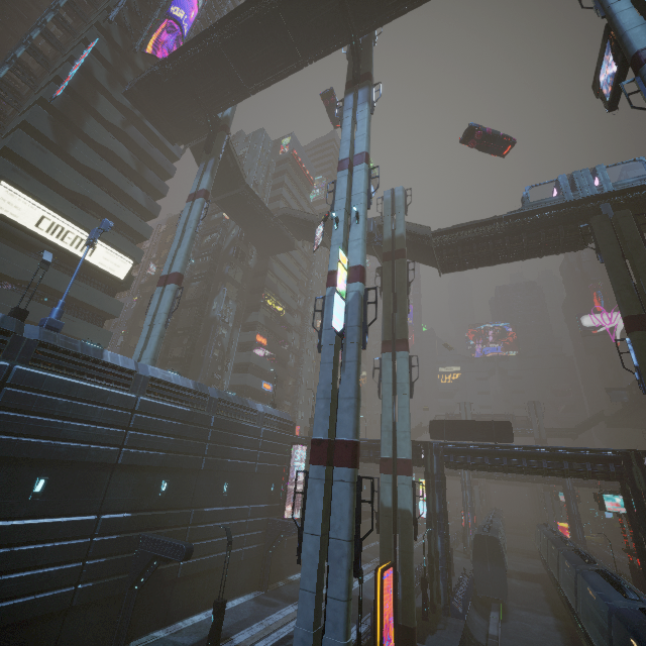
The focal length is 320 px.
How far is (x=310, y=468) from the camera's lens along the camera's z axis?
46.2 feet

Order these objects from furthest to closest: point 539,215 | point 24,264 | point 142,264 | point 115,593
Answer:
point 142,264
point 539,215
point 24,264
point 115,593

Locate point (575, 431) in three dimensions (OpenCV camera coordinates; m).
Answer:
(52.50, 22.53, 67.06)

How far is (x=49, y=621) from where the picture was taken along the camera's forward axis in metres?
14.1

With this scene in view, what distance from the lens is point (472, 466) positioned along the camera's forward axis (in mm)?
27031

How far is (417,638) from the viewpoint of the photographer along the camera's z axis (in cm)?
2014

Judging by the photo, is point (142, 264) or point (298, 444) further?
point (142, 264)

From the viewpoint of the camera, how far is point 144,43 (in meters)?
36.0

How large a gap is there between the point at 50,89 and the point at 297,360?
47.1 meters

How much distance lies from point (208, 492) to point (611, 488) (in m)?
53.4

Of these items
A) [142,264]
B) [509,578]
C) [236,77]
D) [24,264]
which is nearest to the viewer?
[24,264]

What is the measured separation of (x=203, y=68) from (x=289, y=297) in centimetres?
3093

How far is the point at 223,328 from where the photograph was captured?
1622 inches

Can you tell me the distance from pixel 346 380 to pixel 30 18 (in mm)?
75533

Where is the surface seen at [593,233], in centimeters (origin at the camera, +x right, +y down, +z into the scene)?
(1929, -638, 2308)

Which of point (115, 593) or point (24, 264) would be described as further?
point (24, 264)

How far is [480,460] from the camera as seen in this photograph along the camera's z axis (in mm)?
26672

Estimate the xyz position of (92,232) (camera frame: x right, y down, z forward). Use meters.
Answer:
(-13.56, -5.31, 18.98)

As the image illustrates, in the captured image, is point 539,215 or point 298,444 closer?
point 539,215

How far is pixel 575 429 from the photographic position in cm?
6700

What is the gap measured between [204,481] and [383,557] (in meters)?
12.8

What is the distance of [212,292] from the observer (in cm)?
4244

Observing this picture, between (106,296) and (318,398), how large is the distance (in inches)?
961
